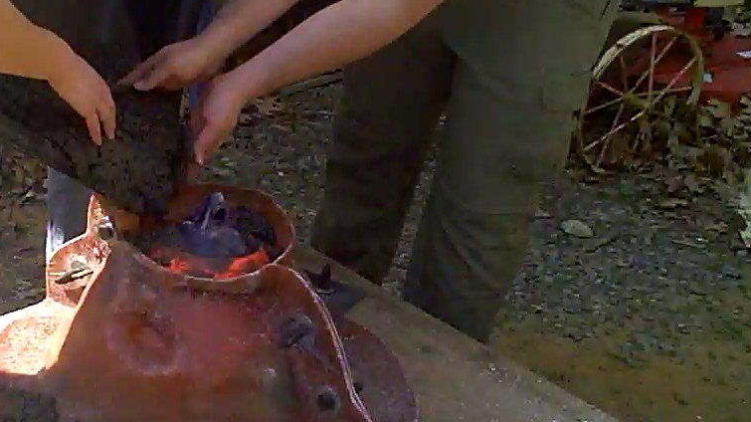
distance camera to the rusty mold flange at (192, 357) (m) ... 1.74
